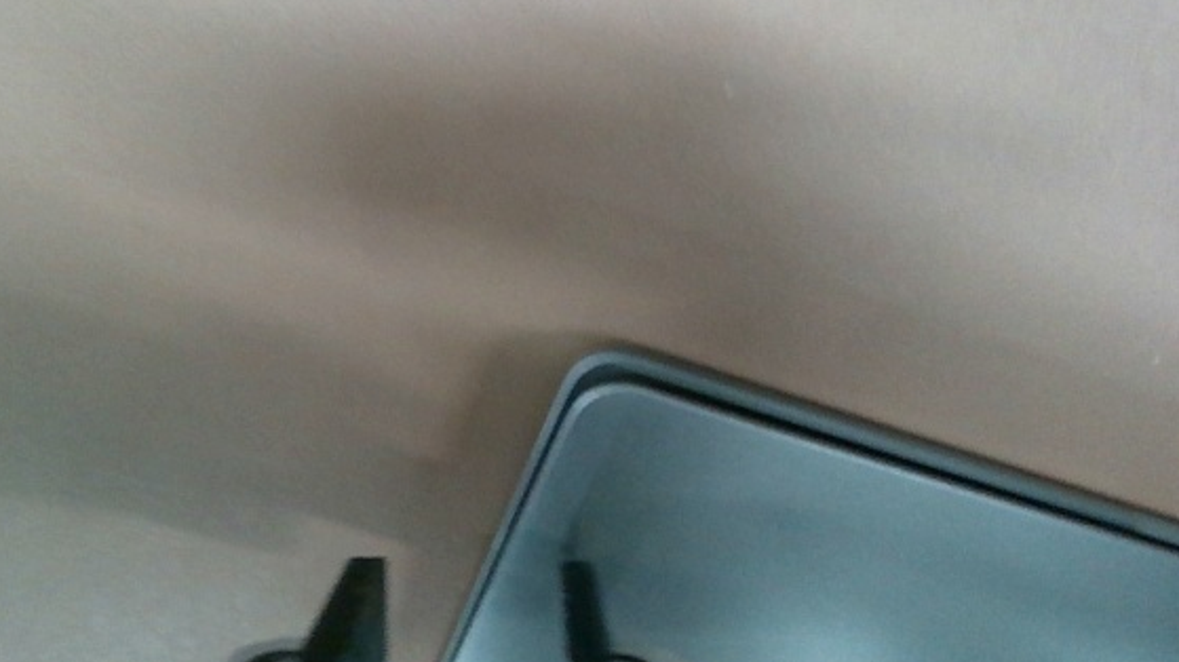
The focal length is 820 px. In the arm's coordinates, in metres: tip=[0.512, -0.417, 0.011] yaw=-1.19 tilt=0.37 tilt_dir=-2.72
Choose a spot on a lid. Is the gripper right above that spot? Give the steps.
Lid: at (853, 625)
Spot straight below the gripper: (471, 564)
Gap right in the image ~ 0.084 m
Gap up in the image ~ -0.019 m
Image right, in the arm's axes = (cos(yaw), sin(yaw)) = (cos(-1.19), sin(-1.19)) = (0.372, -0.928)
Image up, in the arm's axes = (-sin(yaw), cos(yaw)) = (0.928, 0.372)
Move = gap right * image right + gap up * image up = 0.084 * (0.372, -0.928) + (-0.019) * (0.928, 0.372) = (0.014, -0.085) m
New position = tip + move = (0.512, -0.417) + (0.014, -0.085) = (0.526, -0.502) m
Length of the move = sqrt(0.014**2 + (-0.085)**2) = 0.086 m
Lined up (within 0.02 m)? 0.086 >= 0.02, so no
